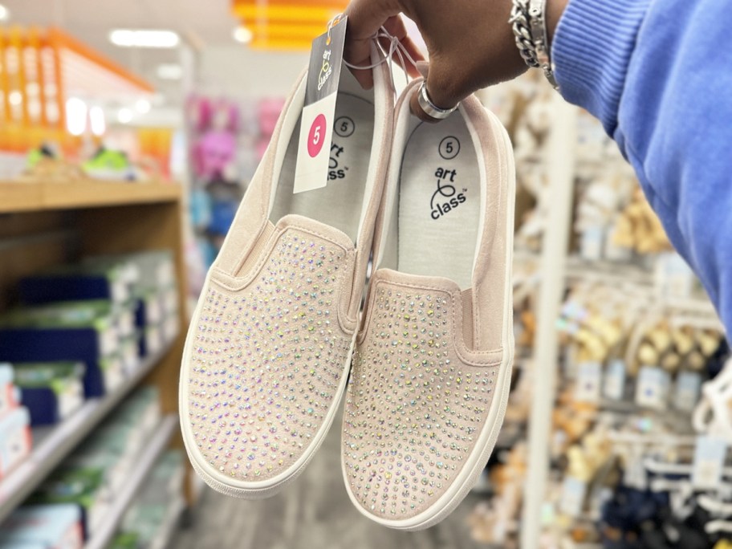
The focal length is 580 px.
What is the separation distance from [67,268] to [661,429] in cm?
180

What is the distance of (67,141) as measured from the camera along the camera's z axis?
2.32 m

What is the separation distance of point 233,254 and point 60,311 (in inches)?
44.8

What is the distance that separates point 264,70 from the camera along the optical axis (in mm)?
7484

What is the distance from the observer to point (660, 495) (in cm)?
158

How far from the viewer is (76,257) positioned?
2031 mm

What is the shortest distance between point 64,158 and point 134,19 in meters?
5.58

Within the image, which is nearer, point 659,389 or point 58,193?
point 58,193

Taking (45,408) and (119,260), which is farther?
(119,260)

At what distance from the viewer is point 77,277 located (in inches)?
61.0

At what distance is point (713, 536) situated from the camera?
4.75ft

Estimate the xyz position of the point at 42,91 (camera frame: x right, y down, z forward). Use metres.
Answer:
(-1.14, -0.64, 2.03)

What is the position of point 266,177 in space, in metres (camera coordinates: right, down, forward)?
(-0.09, -0.09, 0.51)

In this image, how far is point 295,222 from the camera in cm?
49

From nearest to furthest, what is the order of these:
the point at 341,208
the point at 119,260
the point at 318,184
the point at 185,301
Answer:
the point at 318,184 → the point at 341,208 → the point at 119,260 → the point at 185,301

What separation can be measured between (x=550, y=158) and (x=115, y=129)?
10.5 meters

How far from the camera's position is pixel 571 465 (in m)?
1.72

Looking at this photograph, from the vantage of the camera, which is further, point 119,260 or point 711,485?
point 119,260

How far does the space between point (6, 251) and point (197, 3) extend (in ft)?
16.0

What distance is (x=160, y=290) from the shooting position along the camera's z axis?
6.39ft

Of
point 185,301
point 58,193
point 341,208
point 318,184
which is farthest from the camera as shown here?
point 185,301

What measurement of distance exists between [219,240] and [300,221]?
3045mm

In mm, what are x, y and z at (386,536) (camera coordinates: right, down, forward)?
(74, 951, 2098)
